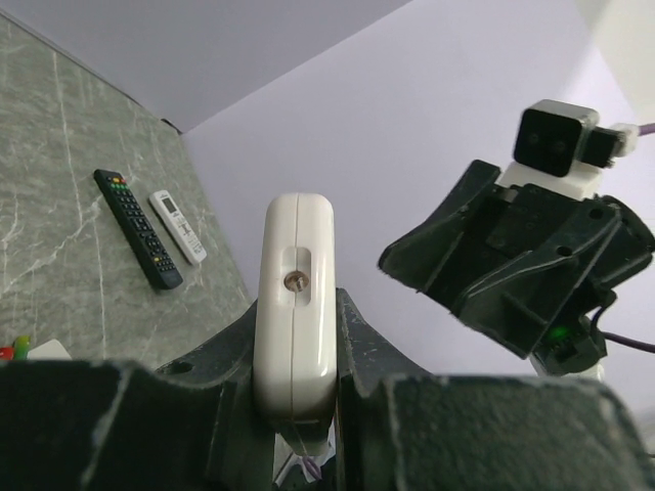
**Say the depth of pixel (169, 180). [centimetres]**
about 75.0 centimetres

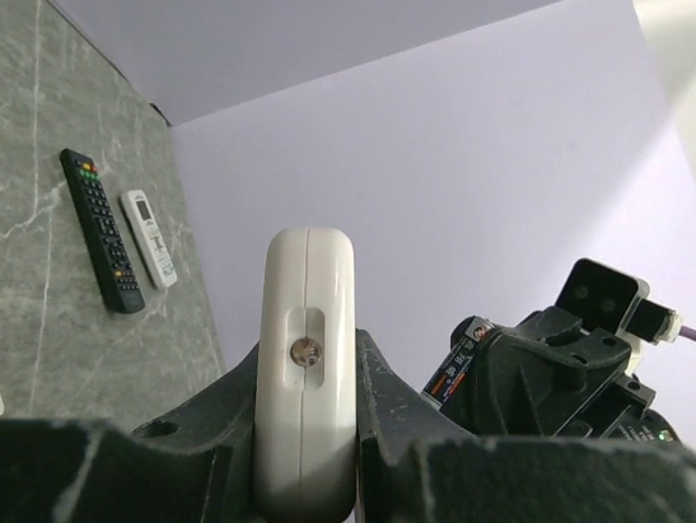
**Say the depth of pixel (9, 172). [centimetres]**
about 43.9 centimetres

